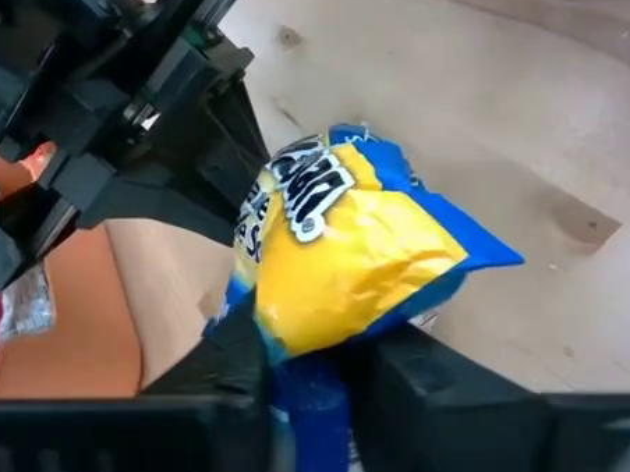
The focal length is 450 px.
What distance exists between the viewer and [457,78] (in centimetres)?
15.0

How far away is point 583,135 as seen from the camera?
0.407 feet

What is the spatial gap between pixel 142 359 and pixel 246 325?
0.185 m

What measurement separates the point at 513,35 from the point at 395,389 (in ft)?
0.389

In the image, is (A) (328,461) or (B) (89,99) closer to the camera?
(A) (328,461)

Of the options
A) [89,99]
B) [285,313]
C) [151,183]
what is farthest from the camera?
[151,183]

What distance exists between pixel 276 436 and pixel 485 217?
90mm

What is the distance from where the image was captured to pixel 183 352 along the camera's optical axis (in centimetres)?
21.8

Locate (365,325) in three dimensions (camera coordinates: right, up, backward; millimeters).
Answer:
(8, -14, -74)

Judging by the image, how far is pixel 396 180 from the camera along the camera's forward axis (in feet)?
0.279

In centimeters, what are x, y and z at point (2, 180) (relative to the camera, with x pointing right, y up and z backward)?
(-21.3, 3.8, -28.8)

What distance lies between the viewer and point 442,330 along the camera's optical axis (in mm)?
139

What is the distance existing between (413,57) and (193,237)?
134 millimetres

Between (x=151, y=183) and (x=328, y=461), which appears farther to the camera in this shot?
(x=151, y=183)

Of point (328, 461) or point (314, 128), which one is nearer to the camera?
point (328, 461)

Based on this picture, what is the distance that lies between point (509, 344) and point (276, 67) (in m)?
0.152

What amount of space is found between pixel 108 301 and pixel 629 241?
22.5 centimetres

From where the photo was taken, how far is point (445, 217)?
79 millimetres

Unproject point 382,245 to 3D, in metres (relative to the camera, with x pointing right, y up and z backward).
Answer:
(0.010, -0.001, -0.074)

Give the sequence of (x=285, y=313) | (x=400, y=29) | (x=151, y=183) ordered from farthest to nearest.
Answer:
(x=400, y=29) > (x=151, y=183) > (x=285, y=313)

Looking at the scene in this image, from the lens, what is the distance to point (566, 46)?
130mm

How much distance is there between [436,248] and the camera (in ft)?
0.240

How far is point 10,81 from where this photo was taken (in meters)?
0.093
